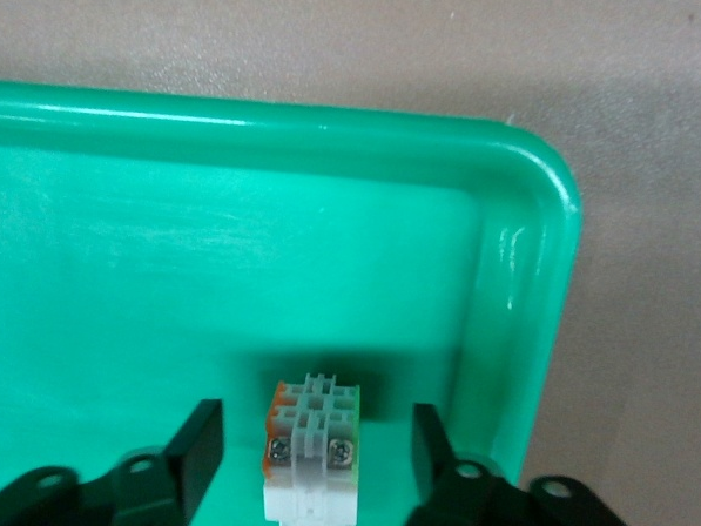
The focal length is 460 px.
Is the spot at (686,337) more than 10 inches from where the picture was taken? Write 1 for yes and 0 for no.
0
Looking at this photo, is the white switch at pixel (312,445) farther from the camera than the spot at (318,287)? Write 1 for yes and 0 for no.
0
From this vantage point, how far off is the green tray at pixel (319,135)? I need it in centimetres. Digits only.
11.7
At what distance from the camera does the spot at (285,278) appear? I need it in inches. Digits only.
6.2
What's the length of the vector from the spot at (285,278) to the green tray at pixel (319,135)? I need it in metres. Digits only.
0.057
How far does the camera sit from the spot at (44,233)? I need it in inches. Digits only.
6.2
